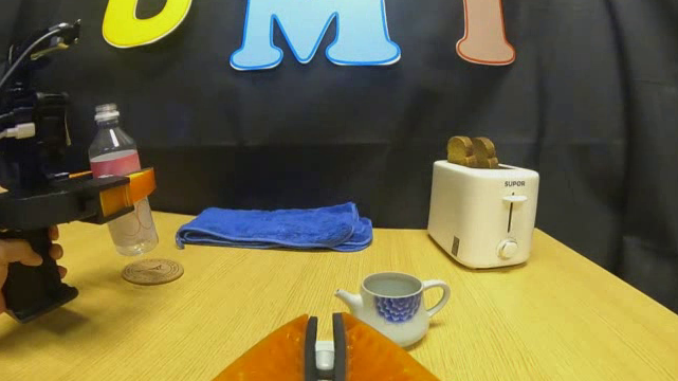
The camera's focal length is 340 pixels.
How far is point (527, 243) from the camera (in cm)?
44.2
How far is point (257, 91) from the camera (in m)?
0.69
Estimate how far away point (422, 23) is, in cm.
65.3
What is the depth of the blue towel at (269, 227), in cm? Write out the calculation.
Physical span ≈ 35.5 cm
Endpoints: (181, 227), (370, 227)
Span in pixels = 370 - 181 = 189 px
Depth = focal length × physical span / span in pixels = 340 × 35.5 / 189 = 63.9 cm
